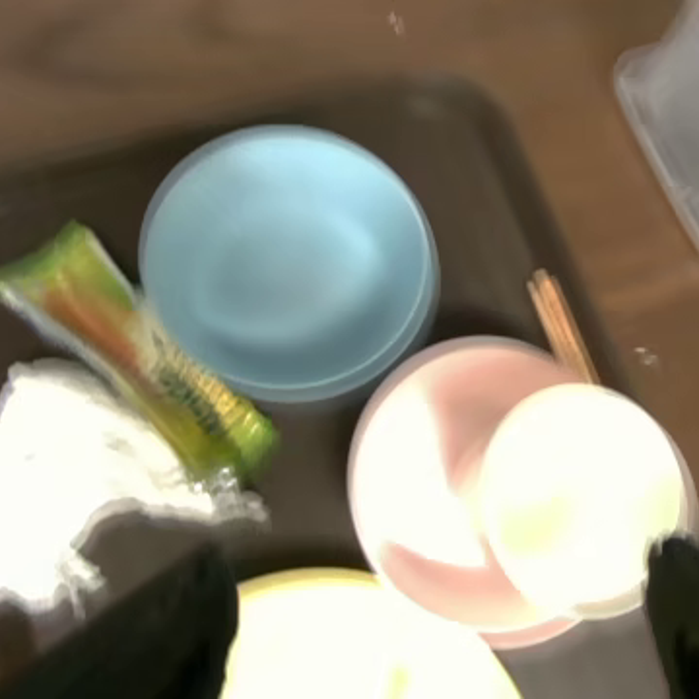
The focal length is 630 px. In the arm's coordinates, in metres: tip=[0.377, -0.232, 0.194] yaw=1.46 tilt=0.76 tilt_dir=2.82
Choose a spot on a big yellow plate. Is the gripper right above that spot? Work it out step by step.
Big yellow plate: at (334, 639)
Spot straight below the gripper: (340, 547)
Offset right in the image ≈ -0.001 m
Offset up in the image ≈ -0.037 m
Image right, in the arm's axes = (cos(yaw), sin(yaw)) = (cos(1.46), sin(1.46)) = (0.111, 0.994)
Image up, in the arm's axes = (-sin(yaw), cos(yaw)) = (-0.994, 0.111)
Move = offset right × image right + offset up × image up = -0.001 × (0.111, 0.994) + (-0.037) × (-0.994, 0.111) = (0.037, -0.005) m
Target = tip + move = (0.377, -0.232) + (0.037, -0.005) = (0.414, -0.237) m
Length of the move = √(0.037² + (-0.005)²) = 0.037 m
Lined up (within 0.02 m)? 0.037 ≥ 0.02, so no
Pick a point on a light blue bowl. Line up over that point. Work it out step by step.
Light blue bowl: at (292, 268)
Spot straight below the gripper: (340, 547)
Offset right in the image ≈ -0.031 m
Offset up in the image ≈ 0.130 m
Image right, in the arm's axes = (cos(yaw), sin(yaw)) = (cos(1.46), sin(1.46)) = (0.111, 0.994)
Image up, in the arm's axes = (-sin(yaw), cos(yaw)) = (-0.994, 0.111)
Move = offset right × image right + offset up × image up = -0.031 × (0.111, 0.994) + 0.130 × (-0.994, 0.111) = (-0.133, -0.016) m
Target = tip + move = (0.377, -0.232) + (-0.133, -0.016) = (0.244, -0.248) m
Length of the move = √((-0.133)² + (-0.016)²) = 0.134 m
Lined up already (within 0.02 m)? 0.134 ≥ 0.02, so no
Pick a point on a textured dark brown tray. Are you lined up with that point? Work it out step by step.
Textured dark brown tray: at (424, 123)
Spot straight below the gripper: (340, 547)
Offset right in the image ≈ 0.034 m
Offset up in the image ≈ 0.223 m
Image right, in the arm's axes = (cos(yaw), sin(yaw)) = (cos(1.46), sin(1.46)) = (0.111, 0.994)
Image up, in the arm's axes = (-sin(yaw), cos(yaw)) = (-0.994, 0.111)
Move = offset right × image right + offset up × image up = 0.034 × (0.111, 0.994) + 0.223 × (-0.994, 0.111) = (-0.218, 0.059) m
Target = tip + move = (0.377, -0.232) + (-0.218, 0.059) = (0.159, -0.173) m
Length of the move = √((-0.218)² + 0.059²) = 0.226 m
Lined up (within 0.02 m)? 0.226 ≥ 0.02, so no
